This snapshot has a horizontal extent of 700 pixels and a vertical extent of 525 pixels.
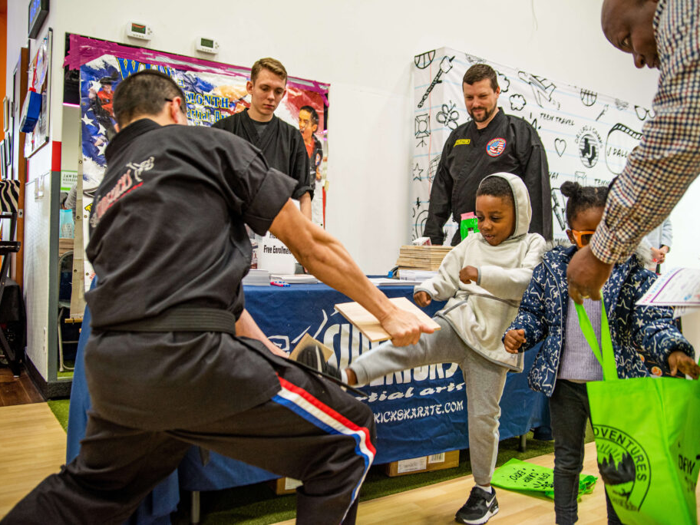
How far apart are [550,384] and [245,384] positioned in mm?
1081

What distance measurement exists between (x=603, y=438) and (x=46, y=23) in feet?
13.4

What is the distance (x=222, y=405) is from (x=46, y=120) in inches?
129

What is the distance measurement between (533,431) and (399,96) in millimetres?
2904

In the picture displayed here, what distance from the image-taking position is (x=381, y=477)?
8.21ft

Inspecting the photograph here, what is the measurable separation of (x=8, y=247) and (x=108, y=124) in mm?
1414

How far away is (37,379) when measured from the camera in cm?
414

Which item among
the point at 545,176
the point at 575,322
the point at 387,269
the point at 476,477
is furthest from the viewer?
the point at 387,269

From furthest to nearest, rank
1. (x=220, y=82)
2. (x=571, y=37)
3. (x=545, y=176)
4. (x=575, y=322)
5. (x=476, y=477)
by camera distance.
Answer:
(x=571, y=37)
(x=220, y=82)
(x=545, y=176)
(x=476, y=477)
(x=575, y=322)

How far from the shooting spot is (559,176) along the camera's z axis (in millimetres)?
5368

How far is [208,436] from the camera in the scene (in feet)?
4.07

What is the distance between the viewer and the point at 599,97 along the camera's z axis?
18.7ft

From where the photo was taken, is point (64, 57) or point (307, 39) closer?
point (64, 57)

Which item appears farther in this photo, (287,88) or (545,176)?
(287,88)

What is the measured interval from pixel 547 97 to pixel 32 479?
5.00 meters

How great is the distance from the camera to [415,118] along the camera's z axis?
4645mm

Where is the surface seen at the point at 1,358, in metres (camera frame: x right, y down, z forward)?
(-2.91, 0.81, 4.61)

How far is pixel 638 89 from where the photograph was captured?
6.60m

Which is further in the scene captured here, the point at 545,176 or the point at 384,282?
the point at 545,176

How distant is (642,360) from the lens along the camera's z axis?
67.3 inches

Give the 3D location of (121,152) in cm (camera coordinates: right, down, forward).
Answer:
(-55, -26, 131)

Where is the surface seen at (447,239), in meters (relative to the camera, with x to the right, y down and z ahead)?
(0.80, -0.19, 4.43)

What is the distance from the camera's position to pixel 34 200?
14.2 feet
